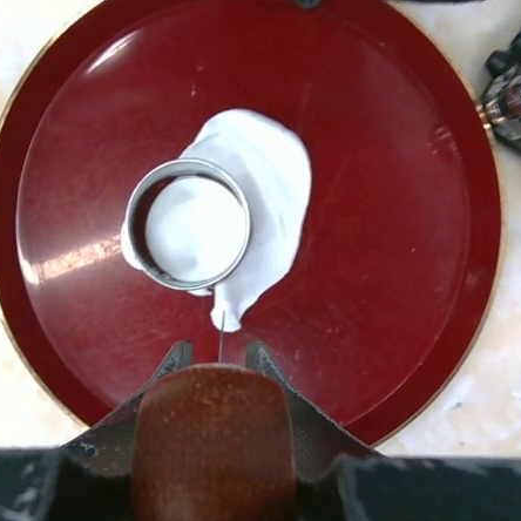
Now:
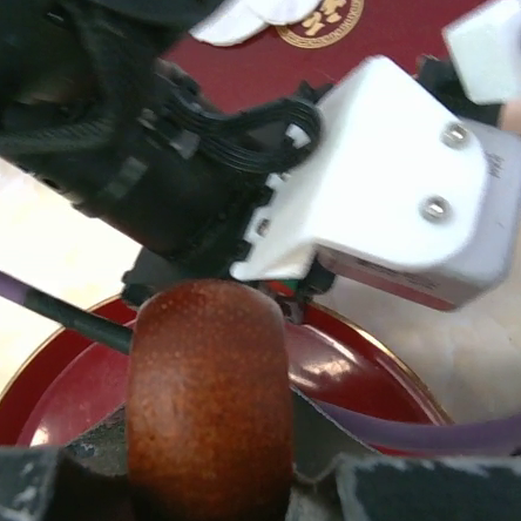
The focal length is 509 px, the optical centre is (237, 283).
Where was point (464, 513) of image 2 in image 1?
on the gripper
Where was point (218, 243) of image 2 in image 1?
out of view
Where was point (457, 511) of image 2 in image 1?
on the gripper
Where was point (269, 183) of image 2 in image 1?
out of view
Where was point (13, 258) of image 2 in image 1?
out of view
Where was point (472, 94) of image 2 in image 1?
out of view
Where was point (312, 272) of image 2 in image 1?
out of view
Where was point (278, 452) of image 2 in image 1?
on the gripper
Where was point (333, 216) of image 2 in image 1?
out of view
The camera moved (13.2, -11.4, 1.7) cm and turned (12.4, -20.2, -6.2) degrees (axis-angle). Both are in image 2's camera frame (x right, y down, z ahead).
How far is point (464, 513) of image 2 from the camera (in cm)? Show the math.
Match in image 1: it moves with the camera, so can't triangulate
Depth ≈ 3.2 cm
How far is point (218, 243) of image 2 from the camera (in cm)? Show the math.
Match in image 1: out of view, so can't triangulate
Depth ≈ 16.5 cm
